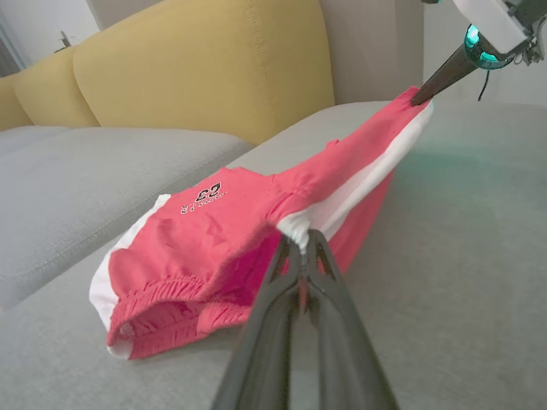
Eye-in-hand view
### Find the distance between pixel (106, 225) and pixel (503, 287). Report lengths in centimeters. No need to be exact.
That's roughly 56 centimeters.

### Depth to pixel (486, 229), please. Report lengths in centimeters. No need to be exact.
23 centimeters, roughly.

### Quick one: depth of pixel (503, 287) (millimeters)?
That's 189 millimeters.

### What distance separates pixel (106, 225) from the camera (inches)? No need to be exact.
Around 20 inches.

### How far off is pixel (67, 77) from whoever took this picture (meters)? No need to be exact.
About 1.36 meters from the camera.

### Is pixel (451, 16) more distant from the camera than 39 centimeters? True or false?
true

